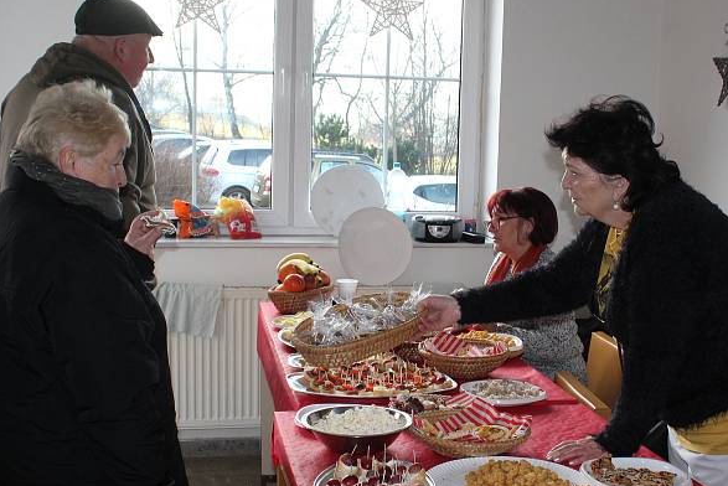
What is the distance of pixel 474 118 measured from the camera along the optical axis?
4478 millimetres

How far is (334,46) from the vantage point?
14.2 ft

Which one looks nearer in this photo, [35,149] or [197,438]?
[35,149]

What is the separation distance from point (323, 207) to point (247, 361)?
31.2 inches

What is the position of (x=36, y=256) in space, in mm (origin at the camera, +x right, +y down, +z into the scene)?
(-562, 23, 1580)

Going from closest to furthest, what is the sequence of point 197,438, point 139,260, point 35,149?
point 35,149
point 139,260
point 197,438

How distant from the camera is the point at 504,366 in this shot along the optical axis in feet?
9.01

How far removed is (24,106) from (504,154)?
226 centimetres

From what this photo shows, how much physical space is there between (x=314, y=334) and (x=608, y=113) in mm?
968

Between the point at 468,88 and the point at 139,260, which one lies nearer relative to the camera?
the point at 139,260

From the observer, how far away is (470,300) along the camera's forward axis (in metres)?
2.42

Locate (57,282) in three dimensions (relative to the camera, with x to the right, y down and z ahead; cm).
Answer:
(-52, 7, 157)

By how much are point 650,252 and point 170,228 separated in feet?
4.10

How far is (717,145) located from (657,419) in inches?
92.5

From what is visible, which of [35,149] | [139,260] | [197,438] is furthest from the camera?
[197,438]

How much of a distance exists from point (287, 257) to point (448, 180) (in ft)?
3.80

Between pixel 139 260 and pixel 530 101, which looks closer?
pixel 139 260

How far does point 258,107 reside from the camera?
431 cm

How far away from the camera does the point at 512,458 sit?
185 cm

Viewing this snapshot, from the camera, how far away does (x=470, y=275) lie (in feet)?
14.1

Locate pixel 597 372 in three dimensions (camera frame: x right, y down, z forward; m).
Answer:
(0.77, 0.43, 2.98)

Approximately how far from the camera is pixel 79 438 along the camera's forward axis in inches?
64.7

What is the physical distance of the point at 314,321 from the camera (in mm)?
2464
